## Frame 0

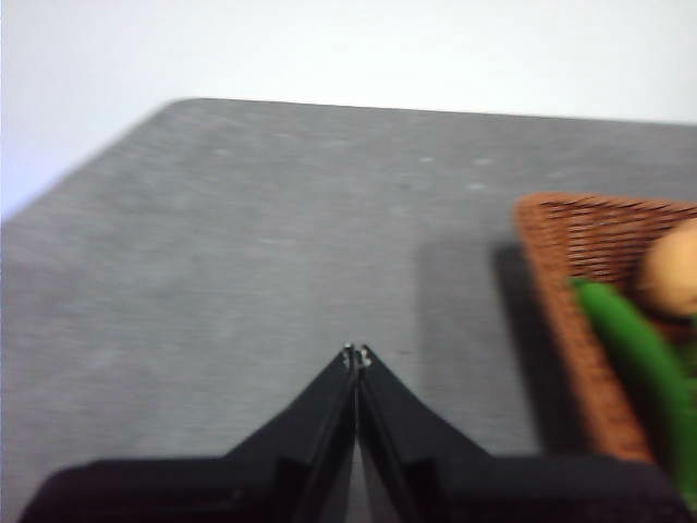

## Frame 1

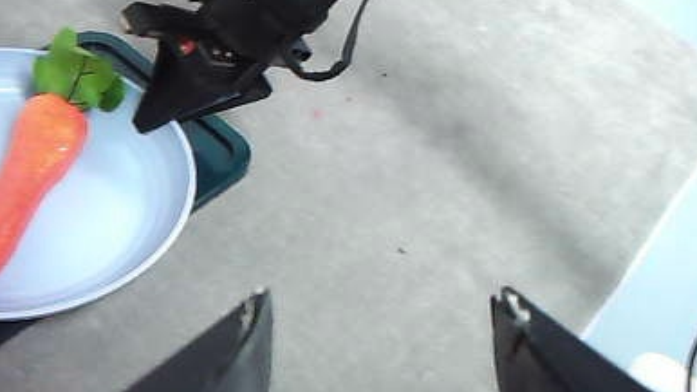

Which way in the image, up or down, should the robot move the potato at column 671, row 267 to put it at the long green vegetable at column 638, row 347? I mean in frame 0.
Down.
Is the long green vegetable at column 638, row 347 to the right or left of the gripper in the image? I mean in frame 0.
Right.
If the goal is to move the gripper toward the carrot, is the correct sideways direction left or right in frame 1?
Left.
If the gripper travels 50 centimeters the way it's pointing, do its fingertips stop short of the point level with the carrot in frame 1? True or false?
False.
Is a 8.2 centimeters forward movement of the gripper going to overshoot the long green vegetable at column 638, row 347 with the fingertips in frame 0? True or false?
False.
